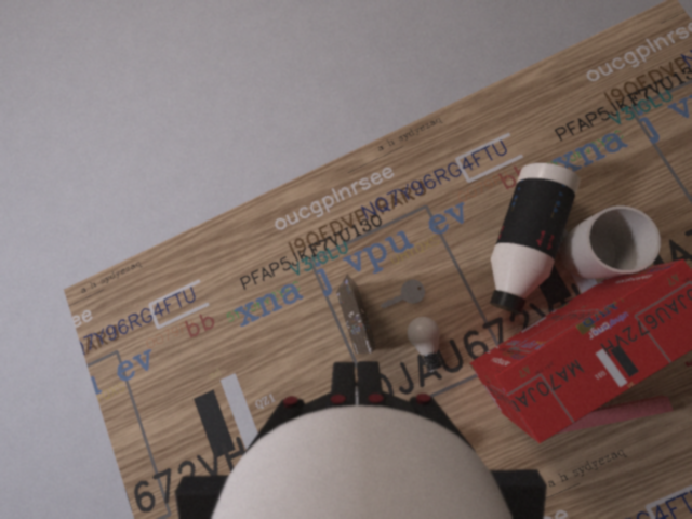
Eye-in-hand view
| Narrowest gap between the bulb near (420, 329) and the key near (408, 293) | 17 mm |
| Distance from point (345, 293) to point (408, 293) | 80 mm |
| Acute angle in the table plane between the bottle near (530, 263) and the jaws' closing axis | 67° |
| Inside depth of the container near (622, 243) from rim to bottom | 60 mm |
